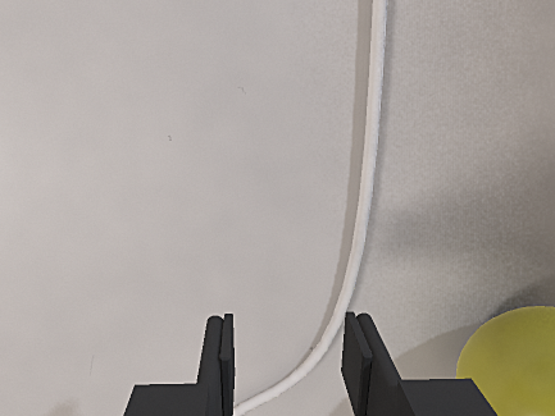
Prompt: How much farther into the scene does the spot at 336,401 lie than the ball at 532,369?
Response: 5.7 cm

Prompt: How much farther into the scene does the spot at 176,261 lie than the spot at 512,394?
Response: 3.2 cm

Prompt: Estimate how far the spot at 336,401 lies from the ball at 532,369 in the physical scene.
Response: 8.8 cm

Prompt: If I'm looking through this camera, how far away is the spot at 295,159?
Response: 16.1 cm

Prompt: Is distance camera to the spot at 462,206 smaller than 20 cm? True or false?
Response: true

